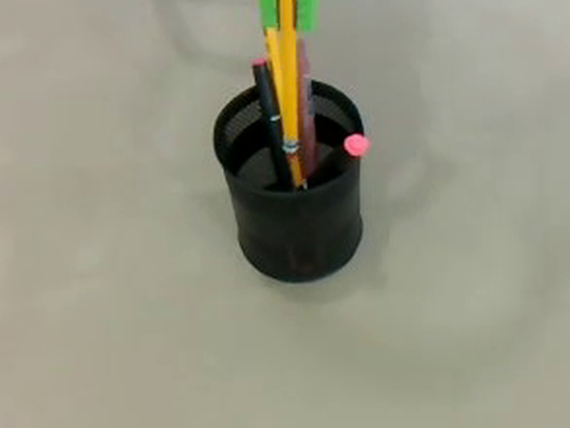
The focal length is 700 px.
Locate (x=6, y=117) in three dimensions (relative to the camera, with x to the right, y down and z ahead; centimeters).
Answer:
(-22.9, -8.2, 55.1)

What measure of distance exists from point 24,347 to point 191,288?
11.8 centimetres

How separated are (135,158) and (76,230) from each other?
0.230ft

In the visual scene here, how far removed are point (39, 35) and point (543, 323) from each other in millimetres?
484

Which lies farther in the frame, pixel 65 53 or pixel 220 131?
pixel 65 53

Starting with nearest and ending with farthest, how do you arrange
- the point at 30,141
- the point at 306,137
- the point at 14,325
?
1. the point at 306,137
2. the point at 14,325
3. the point at 30,141

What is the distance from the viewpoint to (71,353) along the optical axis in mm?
431

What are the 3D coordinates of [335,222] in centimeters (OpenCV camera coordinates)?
(2.9, 0.5, 40.2)

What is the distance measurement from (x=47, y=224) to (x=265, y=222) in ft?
0.600

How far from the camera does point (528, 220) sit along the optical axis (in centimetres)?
45.7

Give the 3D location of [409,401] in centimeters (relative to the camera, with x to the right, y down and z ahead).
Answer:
(7.2, 10.9, 39.6)

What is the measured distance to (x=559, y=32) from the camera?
21.89 inches

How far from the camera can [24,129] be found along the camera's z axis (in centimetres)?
54.1

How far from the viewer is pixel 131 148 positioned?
0.518 metres

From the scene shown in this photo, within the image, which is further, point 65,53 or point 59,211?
point 65,53

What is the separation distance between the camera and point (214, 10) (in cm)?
59.6

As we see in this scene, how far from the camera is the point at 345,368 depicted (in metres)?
0.411

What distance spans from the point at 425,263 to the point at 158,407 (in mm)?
189

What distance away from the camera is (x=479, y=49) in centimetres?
54.8

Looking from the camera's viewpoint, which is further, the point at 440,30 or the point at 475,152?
the point at 440,30

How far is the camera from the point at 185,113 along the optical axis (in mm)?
533

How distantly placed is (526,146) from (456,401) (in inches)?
7.92

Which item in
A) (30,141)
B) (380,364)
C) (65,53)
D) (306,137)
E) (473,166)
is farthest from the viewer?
(65,53)
